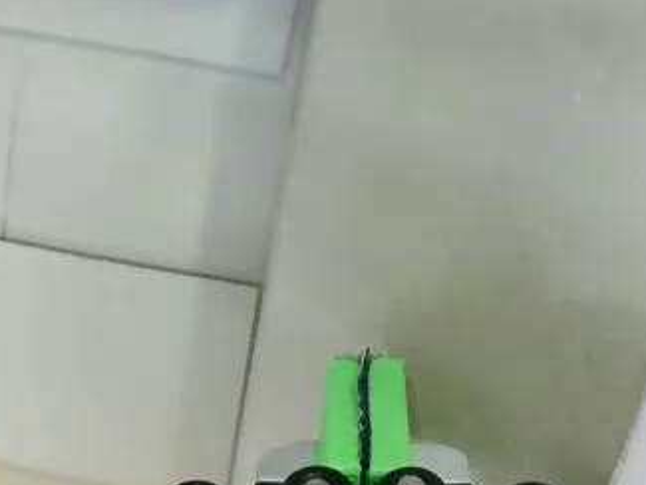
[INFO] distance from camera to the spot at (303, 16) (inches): 12
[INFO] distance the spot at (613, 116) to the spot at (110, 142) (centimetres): 21
